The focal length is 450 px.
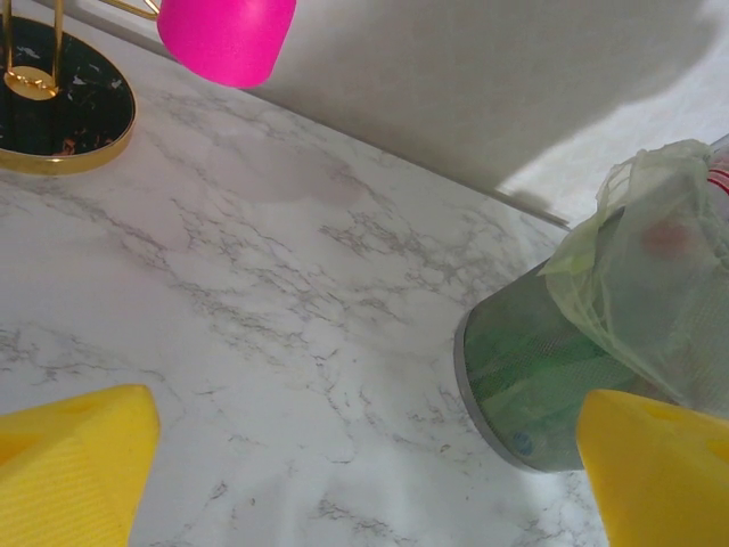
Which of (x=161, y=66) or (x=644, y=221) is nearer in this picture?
(x=644, y=221)

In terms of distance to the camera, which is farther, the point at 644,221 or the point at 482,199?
the point at 482,199

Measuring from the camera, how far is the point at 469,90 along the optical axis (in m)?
0.579

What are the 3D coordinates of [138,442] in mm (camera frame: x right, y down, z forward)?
(-45, 34, 89)

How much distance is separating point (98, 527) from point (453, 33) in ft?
1.824

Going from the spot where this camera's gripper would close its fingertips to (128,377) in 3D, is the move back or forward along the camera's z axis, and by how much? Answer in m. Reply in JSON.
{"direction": "forward", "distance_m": 0.225}

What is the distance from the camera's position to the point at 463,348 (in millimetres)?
510

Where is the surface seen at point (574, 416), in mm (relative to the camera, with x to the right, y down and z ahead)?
(194, 133, 406)

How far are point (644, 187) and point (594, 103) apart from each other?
31.7cm

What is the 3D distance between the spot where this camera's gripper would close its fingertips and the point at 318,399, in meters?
0.314

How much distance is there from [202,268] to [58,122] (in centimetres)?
16.2

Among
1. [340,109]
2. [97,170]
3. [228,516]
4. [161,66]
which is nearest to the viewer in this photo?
[228,516]

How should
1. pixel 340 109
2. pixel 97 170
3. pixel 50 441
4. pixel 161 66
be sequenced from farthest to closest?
pixel 340 109 → pixel 161 66 → pixel 97 170 → pixel 50 441

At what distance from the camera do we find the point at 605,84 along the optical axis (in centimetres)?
58.6

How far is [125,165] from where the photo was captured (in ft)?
1.303

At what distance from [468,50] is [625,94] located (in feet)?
0.803

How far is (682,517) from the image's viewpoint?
66 mm

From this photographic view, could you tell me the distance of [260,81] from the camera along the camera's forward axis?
0.319 m

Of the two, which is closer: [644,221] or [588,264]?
[644,221]

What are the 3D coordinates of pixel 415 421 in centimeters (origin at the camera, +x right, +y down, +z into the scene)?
(5.2, 14.8, 44.0)

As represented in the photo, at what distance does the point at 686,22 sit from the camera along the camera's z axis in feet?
1.692

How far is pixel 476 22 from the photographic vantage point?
497 millimetres

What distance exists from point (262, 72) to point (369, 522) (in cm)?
36.0

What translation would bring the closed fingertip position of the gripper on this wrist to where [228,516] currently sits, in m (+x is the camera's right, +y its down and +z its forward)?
(-0.097, 0.144, 0.219)

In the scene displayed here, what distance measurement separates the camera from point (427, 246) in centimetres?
57.8

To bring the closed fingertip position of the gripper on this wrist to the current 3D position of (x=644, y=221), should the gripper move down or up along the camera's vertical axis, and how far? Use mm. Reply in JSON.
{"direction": "up", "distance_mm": 69}

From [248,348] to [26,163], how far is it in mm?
223
